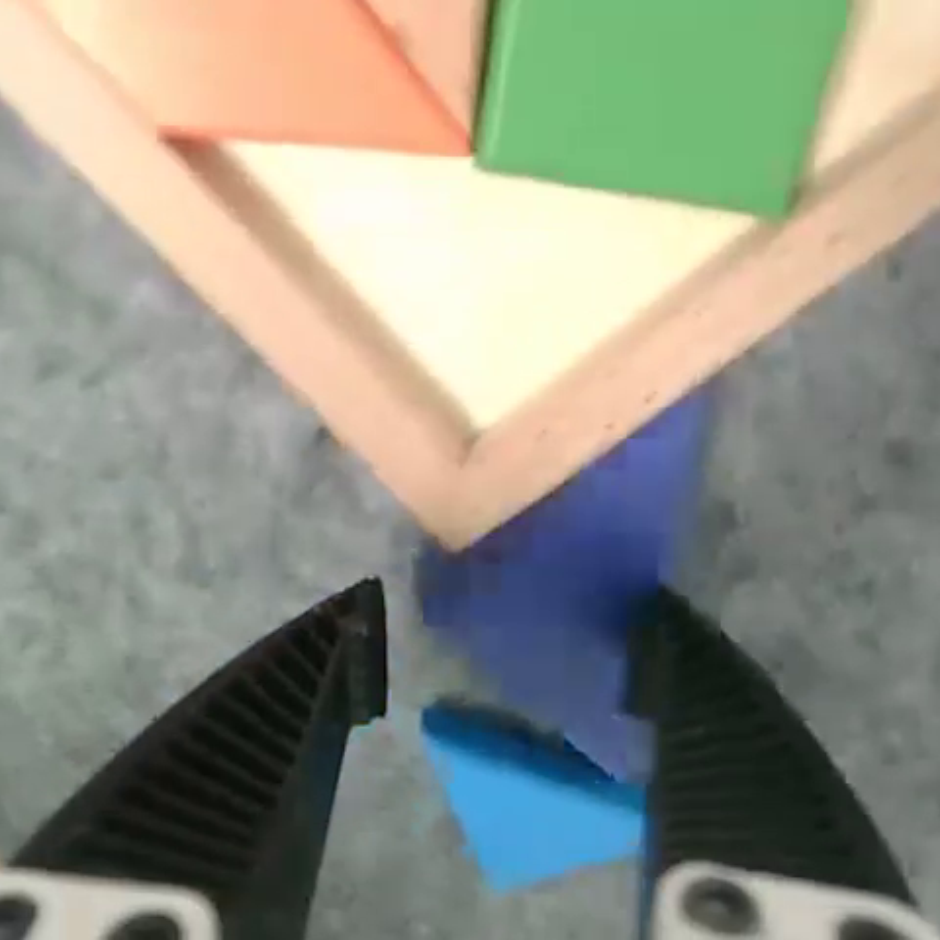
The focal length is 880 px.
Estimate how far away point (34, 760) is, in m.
0.152
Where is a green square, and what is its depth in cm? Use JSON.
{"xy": [655, 89], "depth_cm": 9.5}
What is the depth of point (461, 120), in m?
0.099
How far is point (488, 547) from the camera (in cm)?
12.1
